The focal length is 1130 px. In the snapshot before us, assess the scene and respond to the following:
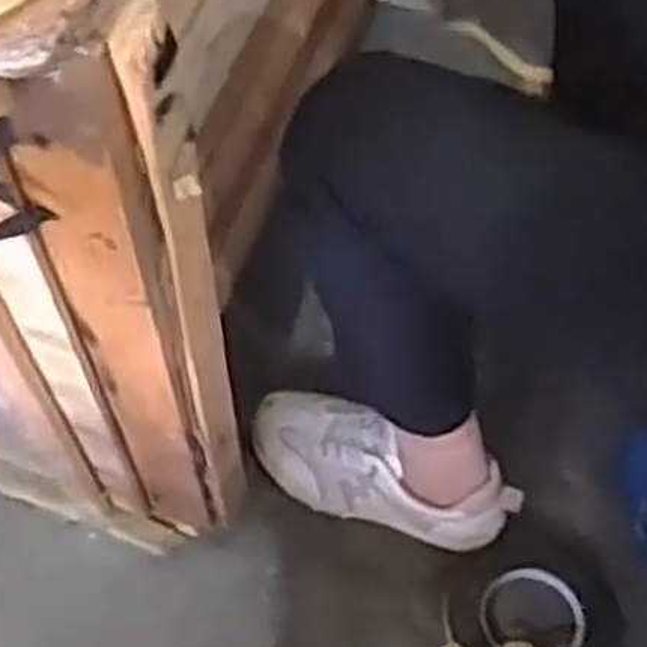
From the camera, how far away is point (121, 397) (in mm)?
722

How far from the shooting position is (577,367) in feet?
3.011

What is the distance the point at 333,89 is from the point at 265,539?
16.57 inches

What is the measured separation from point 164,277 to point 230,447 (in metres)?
0.268

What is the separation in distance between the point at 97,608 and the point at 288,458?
20.3 cm

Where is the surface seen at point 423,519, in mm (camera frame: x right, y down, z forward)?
(81, 161, 925)

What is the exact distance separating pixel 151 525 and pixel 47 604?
4.31 inches

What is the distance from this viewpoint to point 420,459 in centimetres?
88.5

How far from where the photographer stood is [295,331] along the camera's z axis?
1.031 metres

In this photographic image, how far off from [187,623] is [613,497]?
0.368m

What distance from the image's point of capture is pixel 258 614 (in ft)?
3.021

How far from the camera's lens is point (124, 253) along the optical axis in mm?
526

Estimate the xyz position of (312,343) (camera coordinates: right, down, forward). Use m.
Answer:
(-0.011, 0.019, 1.028)

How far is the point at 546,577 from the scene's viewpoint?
3.070 ft

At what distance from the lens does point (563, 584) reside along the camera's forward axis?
92.7cm

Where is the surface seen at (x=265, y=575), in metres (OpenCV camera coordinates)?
(-0.049, 0.210, 0.932)

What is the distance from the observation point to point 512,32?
134.6 centimetres
